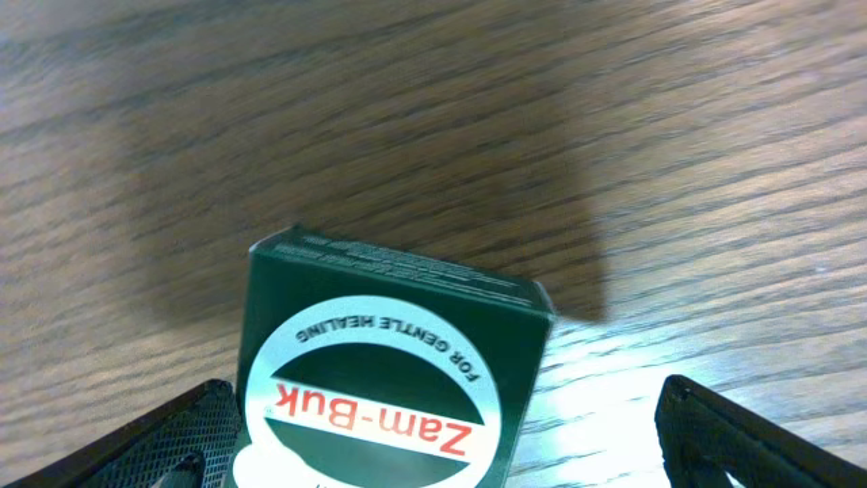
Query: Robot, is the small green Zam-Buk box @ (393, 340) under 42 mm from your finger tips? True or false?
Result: True
